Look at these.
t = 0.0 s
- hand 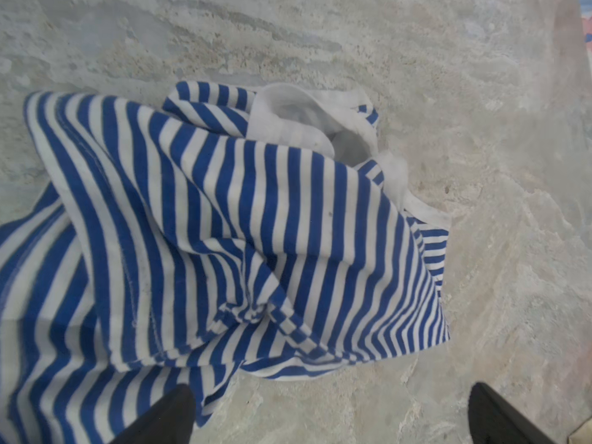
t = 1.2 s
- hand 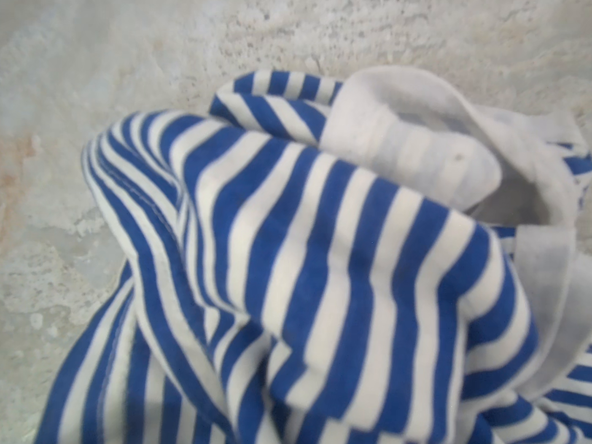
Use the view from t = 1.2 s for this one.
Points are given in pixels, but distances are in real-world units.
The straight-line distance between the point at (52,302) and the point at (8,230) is 0.032 m.
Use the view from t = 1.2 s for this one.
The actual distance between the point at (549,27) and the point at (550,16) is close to 0.003 m.
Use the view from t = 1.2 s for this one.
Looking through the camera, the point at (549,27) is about 0.089 m away.
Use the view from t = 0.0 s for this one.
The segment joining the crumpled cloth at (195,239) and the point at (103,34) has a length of 0.100 m.
